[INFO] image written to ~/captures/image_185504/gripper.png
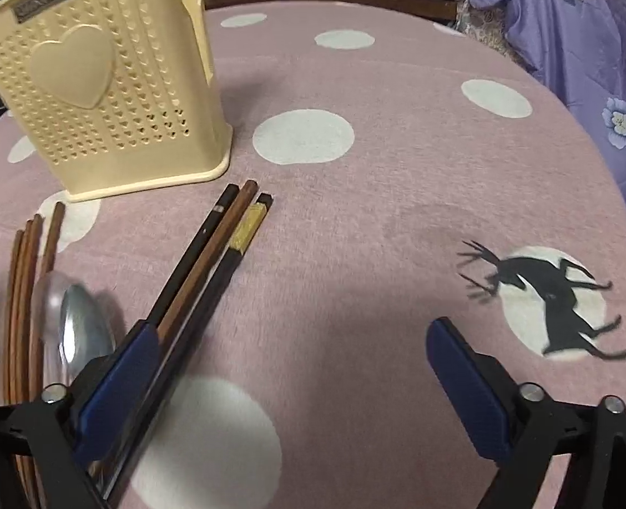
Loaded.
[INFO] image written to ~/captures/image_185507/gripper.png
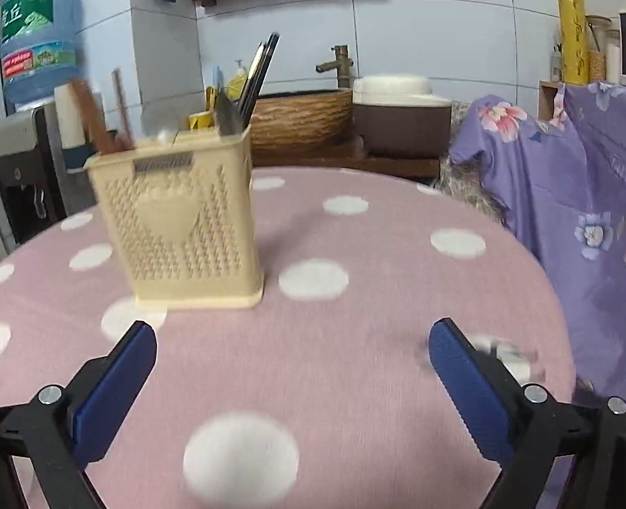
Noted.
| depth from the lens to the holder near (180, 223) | 269 mm |
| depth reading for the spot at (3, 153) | 642 mm |
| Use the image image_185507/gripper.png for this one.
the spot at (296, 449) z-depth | 187 mm |
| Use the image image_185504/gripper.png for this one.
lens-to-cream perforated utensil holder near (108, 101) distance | 153 mm |
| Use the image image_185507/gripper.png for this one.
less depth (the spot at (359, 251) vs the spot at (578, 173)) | The spot at (359, 251) |
